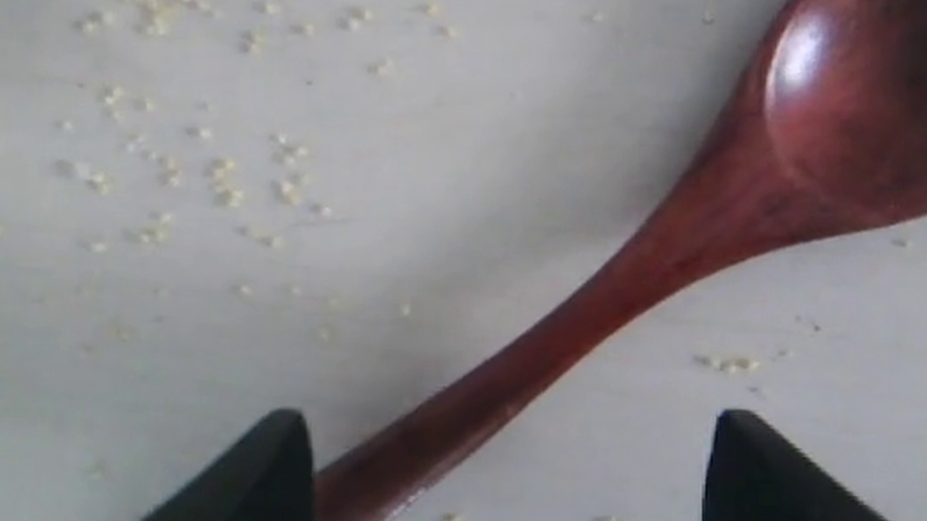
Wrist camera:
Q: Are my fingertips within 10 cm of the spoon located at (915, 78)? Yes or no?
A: Yes
